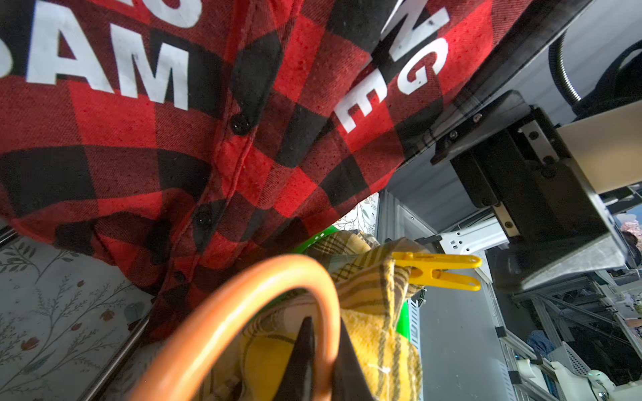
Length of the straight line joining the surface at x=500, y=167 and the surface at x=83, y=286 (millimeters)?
443
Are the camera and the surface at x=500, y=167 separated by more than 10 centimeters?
yes
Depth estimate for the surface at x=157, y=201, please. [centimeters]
18.7
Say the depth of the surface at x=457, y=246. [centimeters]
46.2
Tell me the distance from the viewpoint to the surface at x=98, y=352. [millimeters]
238
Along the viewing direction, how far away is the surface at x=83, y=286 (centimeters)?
25.6
